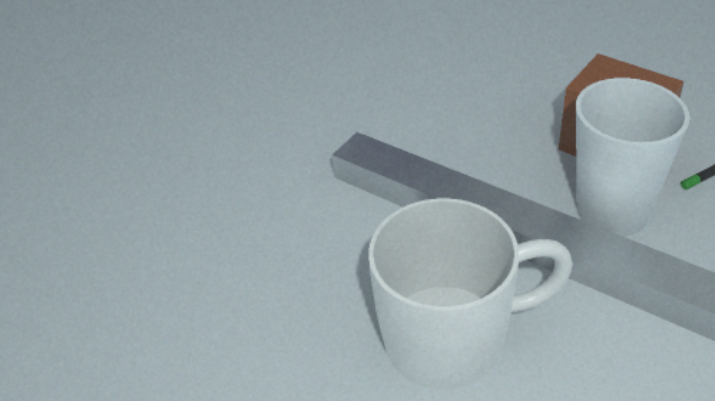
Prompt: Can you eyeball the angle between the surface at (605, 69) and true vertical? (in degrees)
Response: 90

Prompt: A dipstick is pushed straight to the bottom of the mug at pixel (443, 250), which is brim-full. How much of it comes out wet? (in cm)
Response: 7.0

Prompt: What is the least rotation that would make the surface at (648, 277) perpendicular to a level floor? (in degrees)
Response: 89

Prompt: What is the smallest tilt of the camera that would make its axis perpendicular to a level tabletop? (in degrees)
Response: 47

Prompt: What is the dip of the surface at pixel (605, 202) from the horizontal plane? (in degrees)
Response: 83

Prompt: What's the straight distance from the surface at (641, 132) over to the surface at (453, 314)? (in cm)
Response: 21.7

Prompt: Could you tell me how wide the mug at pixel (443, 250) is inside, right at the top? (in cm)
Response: 7.6

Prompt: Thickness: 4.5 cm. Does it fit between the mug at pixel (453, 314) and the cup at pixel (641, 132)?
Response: yes

